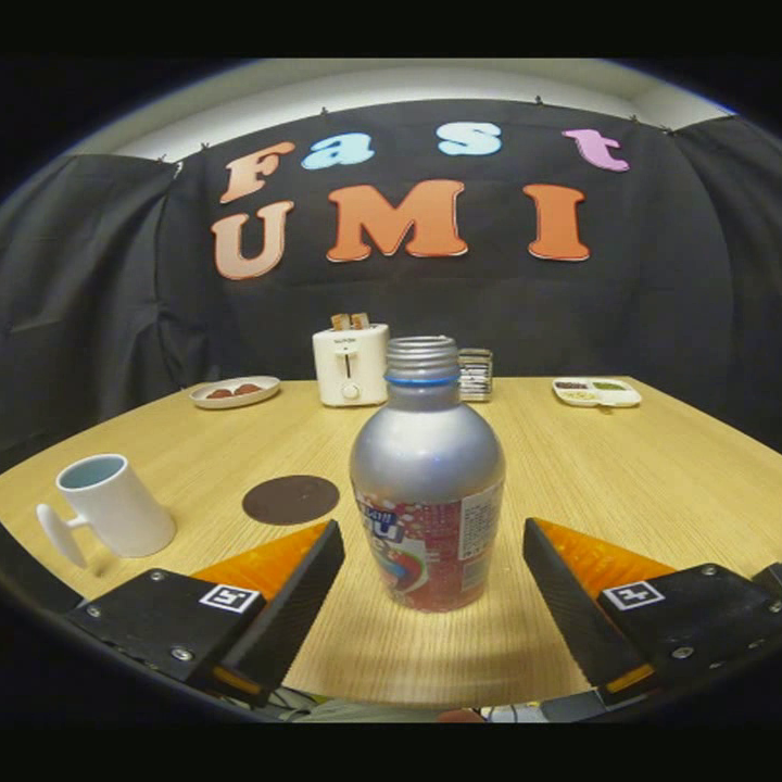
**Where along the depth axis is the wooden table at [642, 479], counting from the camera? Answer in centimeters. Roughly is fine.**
33 cm.

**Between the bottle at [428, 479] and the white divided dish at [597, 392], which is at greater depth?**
The white divided dish.

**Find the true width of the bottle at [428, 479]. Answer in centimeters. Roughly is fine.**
7 cm.

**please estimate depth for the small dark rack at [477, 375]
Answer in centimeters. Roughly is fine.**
66 cm.

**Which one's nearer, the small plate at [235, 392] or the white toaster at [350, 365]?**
The white toaster.

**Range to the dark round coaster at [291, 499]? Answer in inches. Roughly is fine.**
13 in.

